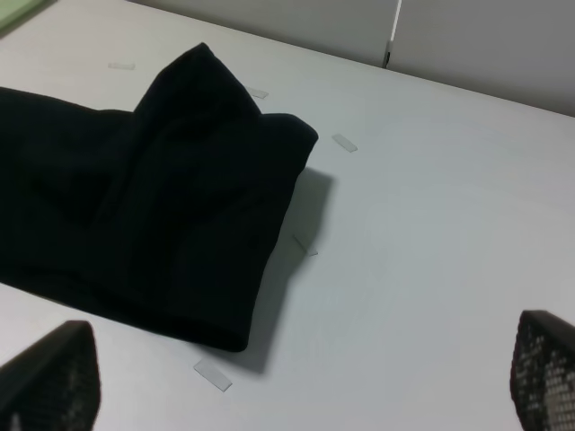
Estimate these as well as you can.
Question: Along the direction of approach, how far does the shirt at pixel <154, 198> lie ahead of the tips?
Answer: 30.1 centimeters

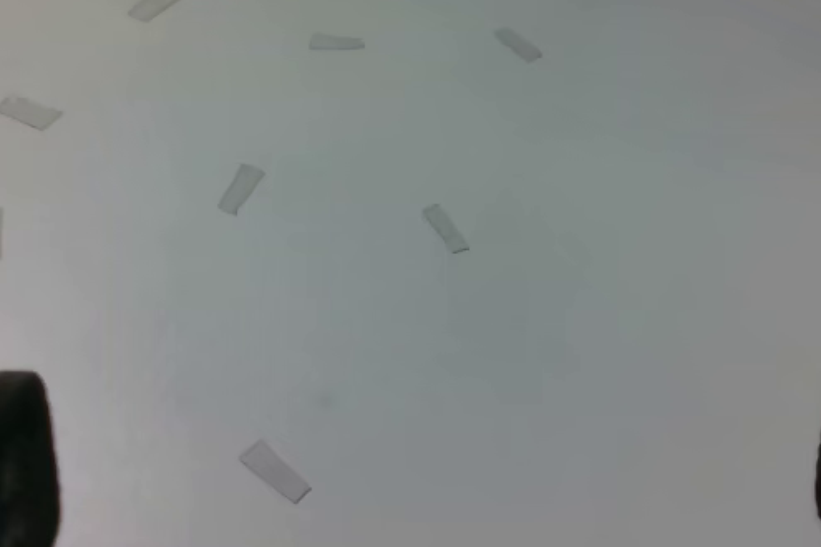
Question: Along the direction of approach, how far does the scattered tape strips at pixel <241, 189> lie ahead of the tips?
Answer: 36.1 centimeters

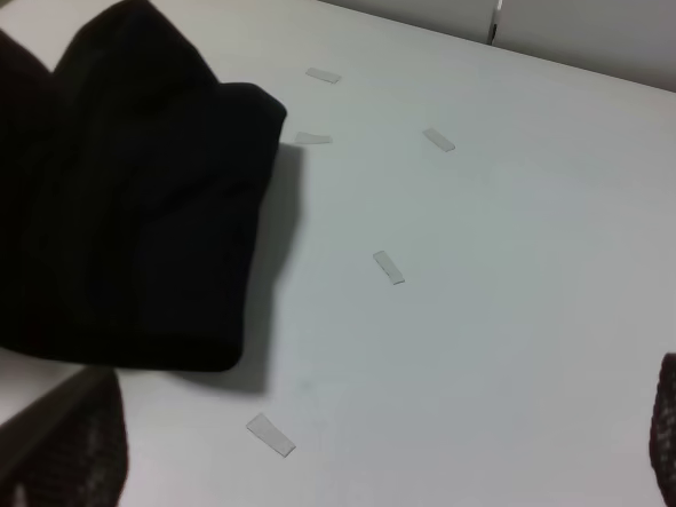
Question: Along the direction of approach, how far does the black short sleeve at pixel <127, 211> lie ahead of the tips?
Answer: 31.7 centimeters

